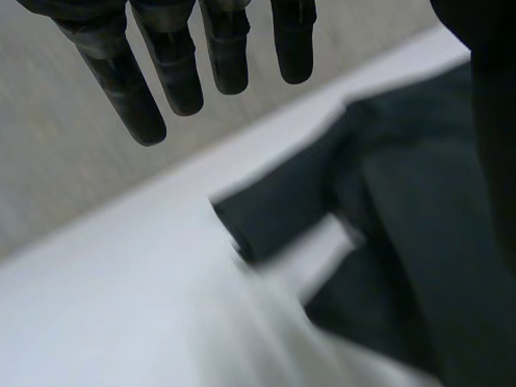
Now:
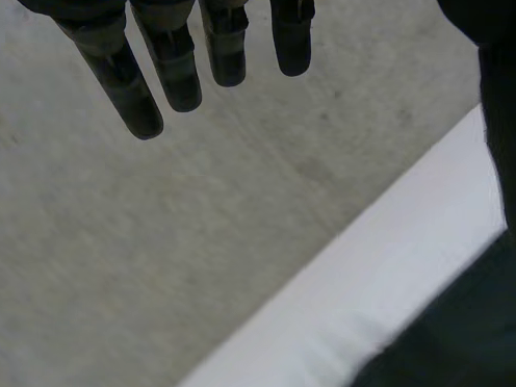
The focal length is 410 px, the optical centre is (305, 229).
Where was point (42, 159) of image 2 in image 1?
out of view
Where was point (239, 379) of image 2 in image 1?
[149, 212]
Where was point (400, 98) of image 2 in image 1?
[335, 22]
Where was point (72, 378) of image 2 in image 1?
[1, 183]
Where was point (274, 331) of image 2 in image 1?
[183, 184]
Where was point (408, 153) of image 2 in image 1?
[329, 73]
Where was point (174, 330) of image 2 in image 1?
[98, 166]
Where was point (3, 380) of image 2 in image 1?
out of view
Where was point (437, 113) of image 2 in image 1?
[362, 46]
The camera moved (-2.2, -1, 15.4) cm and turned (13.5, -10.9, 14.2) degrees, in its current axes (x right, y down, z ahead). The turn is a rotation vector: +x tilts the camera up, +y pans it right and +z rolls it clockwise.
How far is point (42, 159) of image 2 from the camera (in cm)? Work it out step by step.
In image 1: out of view, so can't triangulate
Estimated depth ~ 50.6 cm
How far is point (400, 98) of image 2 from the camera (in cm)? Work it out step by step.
In image 1: (335, 22)
Lens distortion: small
Without the rotation = (335, 22) rotated by (-13.5, 10.9, -14.2) degrees = (371, 118)
Disparity in x = 371 - 400 = -29 px
Pixels from centre = 371 - 305 = 66 px
Depth = (focal length * move right - pixels from centre * move ahead) / disparity = (410 * (-2.2) - 66 * 15.4) / (-29) = (-902 - 1016.4) / (-29) = -1918.4 / (-29) = 66.2 cm
